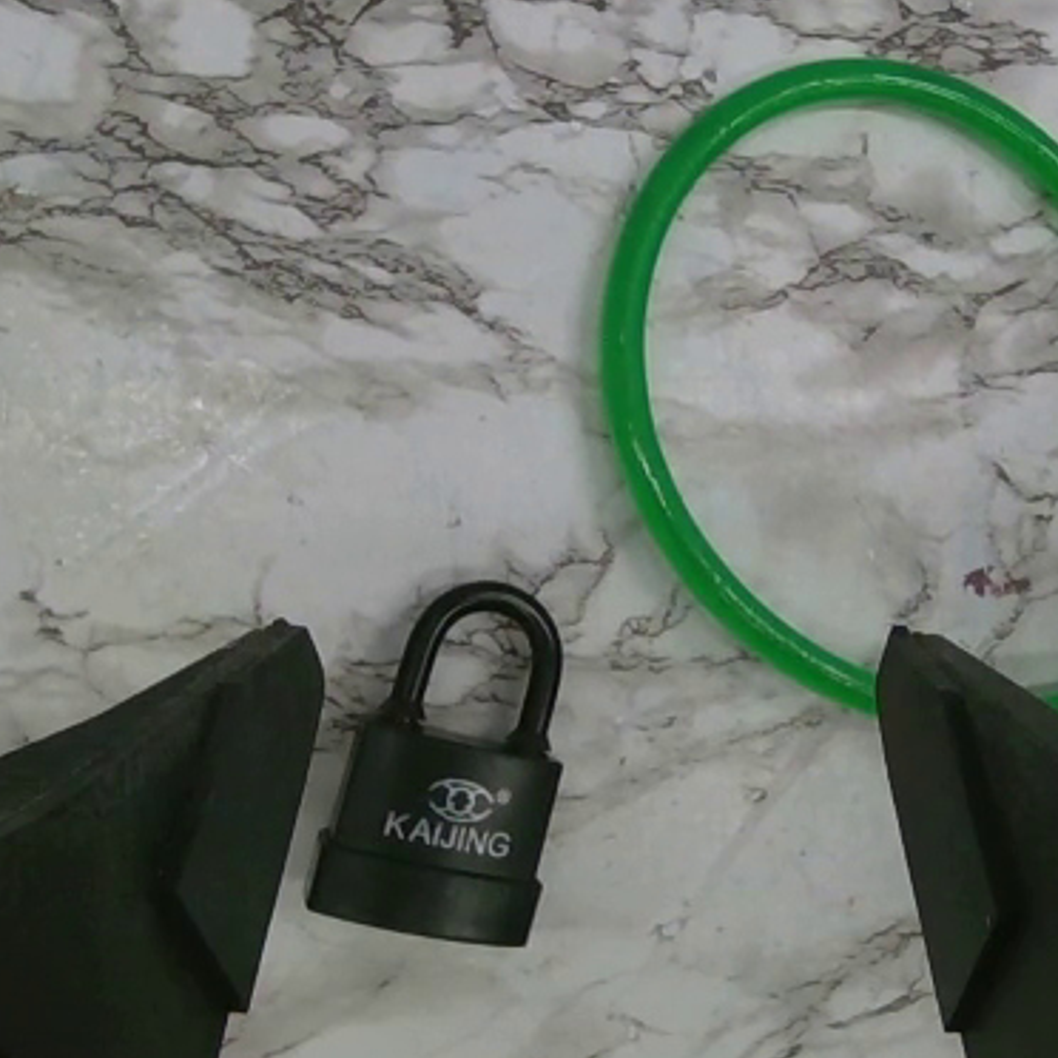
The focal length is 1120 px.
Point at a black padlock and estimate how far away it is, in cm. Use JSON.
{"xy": [430, 846], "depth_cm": 27.3}
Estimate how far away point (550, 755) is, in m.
0.295
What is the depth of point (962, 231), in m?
0.349
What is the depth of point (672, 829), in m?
0.321
